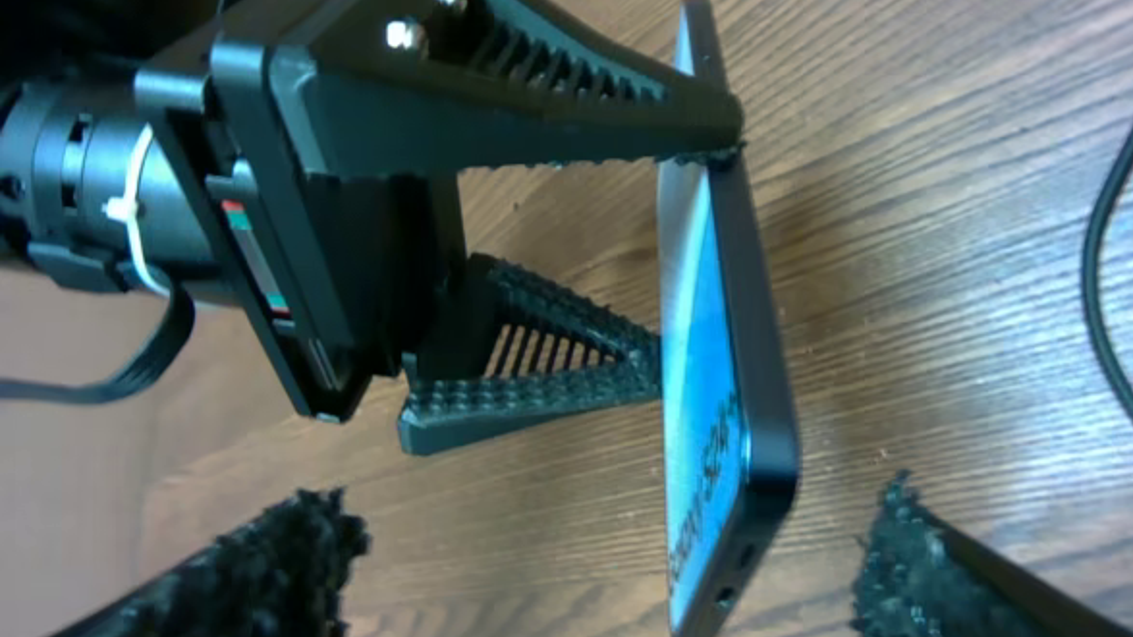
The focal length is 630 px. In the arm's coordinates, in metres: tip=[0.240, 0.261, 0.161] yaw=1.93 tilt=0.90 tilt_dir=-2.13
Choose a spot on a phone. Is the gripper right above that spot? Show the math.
Phone: pixel (730, 421)
Going straight down, the gripper lands at: (901, 485)
Error right in the image ~ 0.020 m (measured parallel to the ground, though from here the point appears left of the landing spot)
Error up in the image ~ 0.015 m
Image right, in the arm's axes = (cos(yaw), sin(yaw)) = (cos(1.93), sin(1.93)) = (-0.352, 0.936)
Image up, in the arm's axes = (-sin(yaw), cos(yaw)) = (-0.936, -0.352)
Move = error right * image right + error up * image up = 0.020 * (-0.352, 0.936) + 0.015 * (-0.936, -0.352) = (-0.021, 0.013) m
Target = tip + move = (0.240, 0.261) + (-0.021, 0.013) = (0.219, 0.274) m
Length of the move = sqrt((-0.021)**2 + 0.013**2) = 0.025 m
Lined up (within 0.02 m)? 0.025 >= 0.02, so no
